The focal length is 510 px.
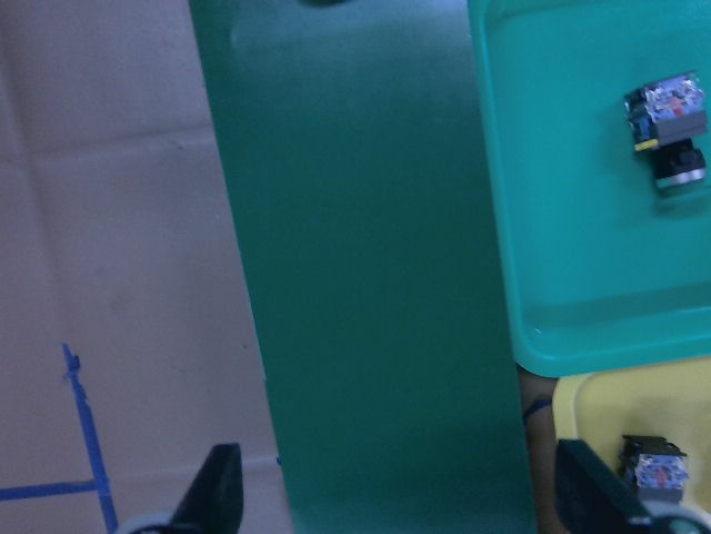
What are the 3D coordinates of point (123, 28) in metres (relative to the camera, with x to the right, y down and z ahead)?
(-0.161, -0.159, 0.346)

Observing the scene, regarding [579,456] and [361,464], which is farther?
[361,464]

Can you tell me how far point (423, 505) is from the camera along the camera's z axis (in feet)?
1.026

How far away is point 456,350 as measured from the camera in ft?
0.980

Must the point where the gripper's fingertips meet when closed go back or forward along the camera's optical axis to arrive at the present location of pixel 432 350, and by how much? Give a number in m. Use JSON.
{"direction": "forward", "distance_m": 0.139}

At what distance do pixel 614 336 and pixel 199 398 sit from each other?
0.300 metres

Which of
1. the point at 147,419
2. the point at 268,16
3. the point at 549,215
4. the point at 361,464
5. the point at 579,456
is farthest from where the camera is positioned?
the point at 147,419

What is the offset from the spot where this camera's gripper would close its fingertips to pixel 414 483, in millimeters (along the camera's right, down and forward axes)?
(21, 73, 151)

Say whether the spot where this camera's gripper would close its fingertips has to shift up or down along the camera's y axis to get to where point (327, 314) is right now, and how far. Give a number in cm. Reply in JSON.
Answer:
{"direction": "up", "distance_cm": 3.1}

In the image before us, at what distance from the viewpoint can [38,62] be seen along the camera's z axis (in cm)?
35.1

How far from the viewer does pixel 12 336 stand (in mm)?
379

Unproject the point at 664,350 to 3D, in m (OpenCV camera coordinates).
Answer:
(0.200, 0.058, 0.338)

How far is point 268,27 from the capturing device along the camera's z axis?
27.5 cm

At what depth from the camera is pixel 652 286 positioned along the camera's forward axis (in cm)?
36.0

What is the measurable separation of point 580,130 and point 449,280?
15.1 cm

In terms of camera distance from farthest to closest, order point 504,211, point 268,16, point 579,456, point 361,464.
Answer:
1. point 504,211
2. point 361,464
3. point 268,16
4. point 579,456

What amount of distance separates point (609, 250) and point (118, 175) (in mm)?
348

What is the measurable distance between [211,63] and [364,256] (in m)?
0.134

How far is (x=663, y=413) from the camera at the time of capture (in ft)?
1.236

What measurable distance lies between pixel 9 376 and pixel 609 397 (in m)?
0.447

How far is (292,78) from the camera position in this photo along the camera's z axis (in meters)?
0.278

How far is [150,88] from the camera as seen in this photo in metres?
0.352

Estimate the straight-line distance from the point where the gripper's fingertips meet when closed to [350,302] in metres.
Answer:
0.142

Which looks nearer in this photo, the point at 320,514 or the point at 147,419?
the point at 320,514

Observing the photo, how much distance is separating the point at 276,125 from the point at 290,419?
0.560 feet

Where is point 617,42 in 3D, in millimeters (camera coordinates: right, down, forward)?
(169, -146, 339)

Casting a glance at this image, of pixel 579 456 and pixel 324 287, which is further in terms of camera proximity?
pixel 324 287
